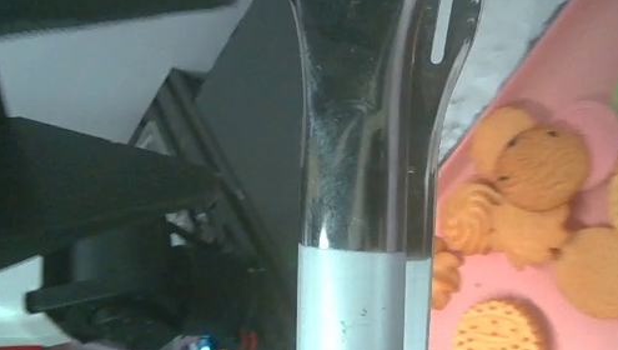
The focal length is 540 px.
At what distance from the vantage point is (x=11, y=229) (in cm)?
14.2

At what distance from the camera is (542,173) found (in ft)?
0.82

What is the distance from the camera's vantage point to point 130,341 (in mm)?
337

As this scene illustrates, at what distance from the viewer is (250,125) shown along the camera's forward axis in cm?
48.5

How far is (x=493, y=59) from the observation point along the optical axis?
0.31 metres

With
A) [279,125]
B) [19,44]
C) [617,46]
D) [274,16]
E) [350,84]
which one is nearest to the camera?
[350,84]

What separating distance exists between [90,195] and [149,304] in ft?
0.60

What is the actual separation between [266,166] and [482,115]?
8.17 inches

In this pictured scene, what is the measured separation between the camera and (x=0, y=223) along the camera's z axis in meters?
0.14

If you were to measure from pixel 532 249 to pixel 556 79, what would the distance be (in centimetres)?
9.4

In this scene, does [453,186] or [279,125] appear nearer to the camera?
[453,186]

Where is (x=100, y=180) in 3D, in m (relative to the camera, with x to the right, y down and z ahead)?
(-0.060, 0.002, 0.159)

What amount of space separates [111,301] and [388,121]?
0.26 metres

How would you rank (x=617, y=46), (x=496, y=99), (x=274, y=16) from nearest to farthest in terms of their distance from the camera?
(x=617, y=46), (x=496, y=99), (x=274, y=16)

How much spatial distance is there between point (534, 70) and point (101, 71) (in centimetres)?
46.7

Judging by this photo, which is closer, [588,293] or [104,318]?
[588,293]

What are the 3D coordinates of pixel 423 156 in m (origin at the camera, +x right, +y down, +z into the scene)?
(0.022, -0.003, 0.103)

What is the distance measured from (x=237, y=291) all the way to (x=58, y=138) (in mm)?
233

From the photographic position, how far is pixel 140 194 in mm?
159

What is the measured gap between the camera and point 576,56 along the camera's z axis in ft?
0.90

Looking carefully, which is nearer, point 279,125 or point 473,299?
point 473,299

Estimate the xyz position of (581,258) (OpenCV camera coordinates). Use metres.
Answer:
(0.126, 0.038, 0.240)

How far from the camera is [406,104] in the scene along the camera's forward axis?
0.10 m
